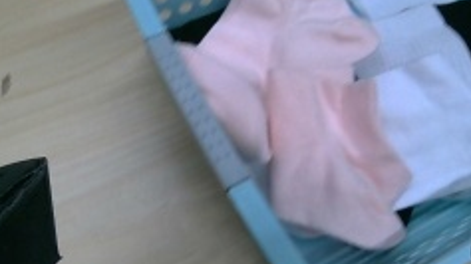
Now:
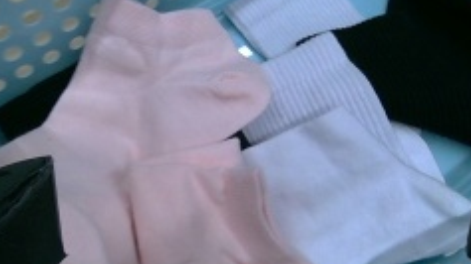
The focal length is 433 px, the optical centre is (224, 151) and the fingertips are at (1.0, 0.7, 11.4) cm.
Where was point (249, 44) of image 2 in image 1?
[357, 11]
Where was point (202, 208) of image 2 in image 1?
[323, 109]
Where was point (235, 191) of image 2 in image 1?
[350, 101]
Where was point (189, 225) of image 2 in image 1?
[314, 116]
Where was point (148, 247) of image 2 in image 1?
[278, 130]
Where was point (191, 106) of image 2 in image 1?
[314, 43]
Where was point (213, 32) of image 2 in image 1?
out of view
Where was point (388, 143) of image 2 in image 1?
out of view
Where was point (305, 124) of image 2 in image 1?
[406, 65]
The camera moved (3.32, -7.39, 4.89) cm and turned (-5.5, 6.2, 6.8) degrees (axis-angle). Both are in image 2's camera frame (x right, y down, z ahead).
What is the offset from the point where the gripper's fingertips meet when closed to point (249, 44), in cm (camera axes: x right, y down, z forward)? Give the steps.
Same point in image 1: (357, 11)
Lens distortion: small
Without the rotation = (357, 11) rotated by (5.5, -6.2, -6.8) degrees = (291, -45)
Disparity in y = -45 − 44 = -89 px
Pixels from centre = -45 − 151 = -196 px
Depth = (focal length × move down − pixels from centre × move ahead) / disparity = (433 × (-7.39) − (-196) × 4.89) / (-89) = (-3199.87 − (-958.44)) / (-89) = -2241.43 / (-89) = 25.2 cm
Right of the camera = (x − centre x) × depth / focal length = (249 − 224) × 25.2 / 433 = 1.5 cm
Down from the camera = (y − centre y) × depth / focal length = (44 − 151) × 25.2 / 433 = -6.2 cm
From the fingertips = (right, down, depth) − fingertips = (1.5, -6.2, 25.2) − (1.0, 0.7, 11.4) = (0.5, -6.9, 13.8) cm
Between the fingers? no
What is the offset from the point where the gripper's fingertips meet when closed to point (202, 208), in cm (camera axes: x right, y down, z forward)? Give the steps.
Same point in image 1: (323, 109)
Lens distortion: small
Without the rotation = (323, 109) rotated by (5.5, -6.2, -6.8) degrees = (268, 59)
Disparity in y = 59 − 208 = -149 px
Pixels from centre = 59 − 151 = -92 px
Depth = (focal length × move down − pixels from centre × move ahead) / disparity = (433 × (-7.39) − (-92) × 4.89) / (-149) = (-3199.87 − (-449.88)) / (-149) = -2749.99 / (-149) = 18.5 cm
Right of the camera = (x − centre x) × depth / focal length = (202 − 224) × 18.5 / 433 = -0.9 cm
Down from the camera = (y − centre y) × depth / focal length = (208 − 151) × 18.5 / 433 = 2.4 cm
From the fingertips = (right, down, depth) − fingertips = (-0.9, 2.4, 18.5) − (1.0, 0.7, 11.4) = (-1.9, 1.7, 7.1) cm
Between the fingers? no
